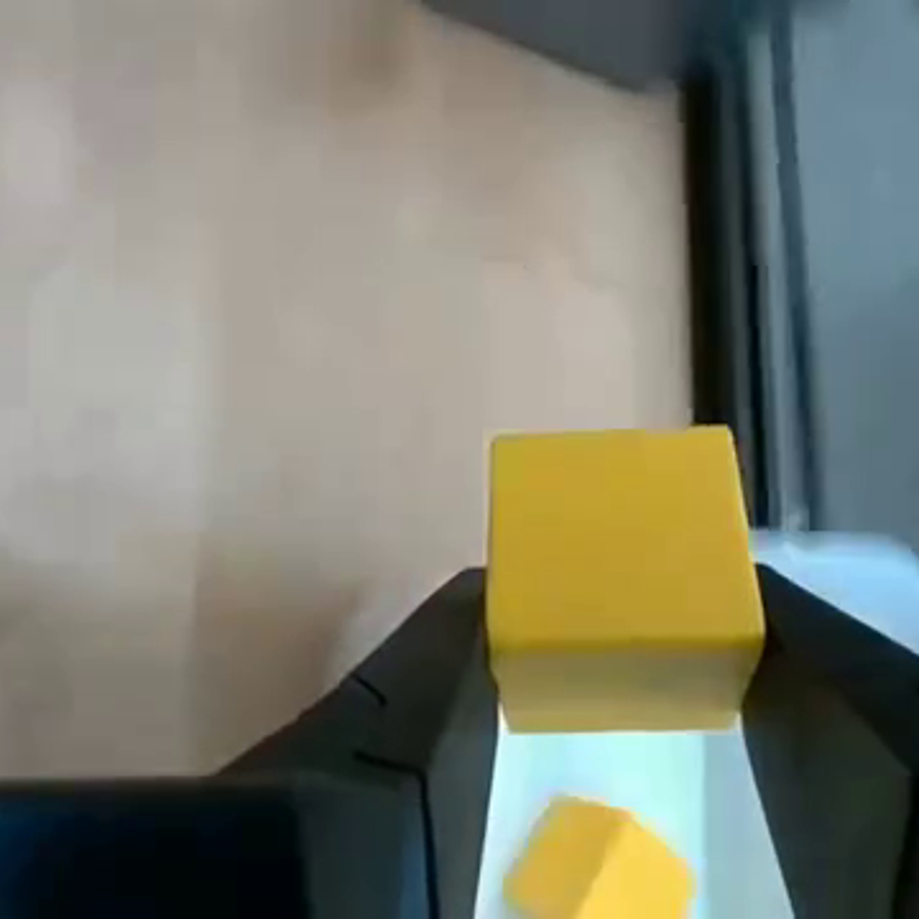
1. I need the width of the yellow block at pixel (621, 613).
2.9 centimetres
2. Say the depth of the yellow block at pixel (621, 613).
8.7 centimetres
